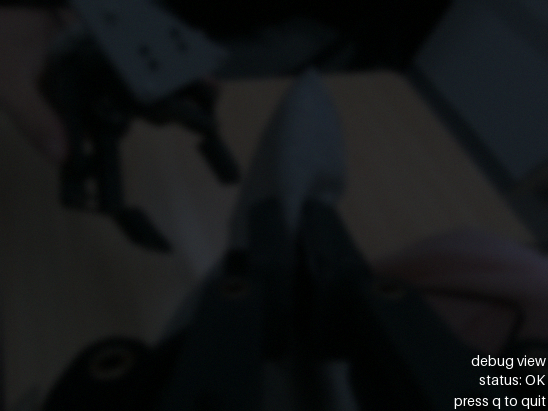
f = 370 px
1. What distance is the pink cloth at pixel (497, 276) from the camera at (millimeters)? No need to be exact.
Approx. 212 mm
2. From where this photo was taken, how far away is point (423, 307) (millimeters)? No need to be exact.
Approx. 64 mm
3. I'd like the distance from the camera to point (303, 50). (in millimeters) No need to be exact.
Approx. 1695 mm
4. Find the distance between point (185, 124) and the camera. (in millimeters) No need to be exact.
Approx. 261 mm
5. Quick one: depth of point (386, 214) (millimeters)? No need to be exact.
Approx. 457 mm
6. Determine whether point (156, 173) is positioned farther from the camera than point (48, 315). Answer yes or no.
Yes
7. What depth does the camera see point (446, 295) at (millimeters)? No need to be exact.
Approx. 244 mm
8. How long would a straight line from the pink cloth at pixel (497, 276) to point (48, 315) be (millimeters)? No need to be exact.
Approx. 330 mm
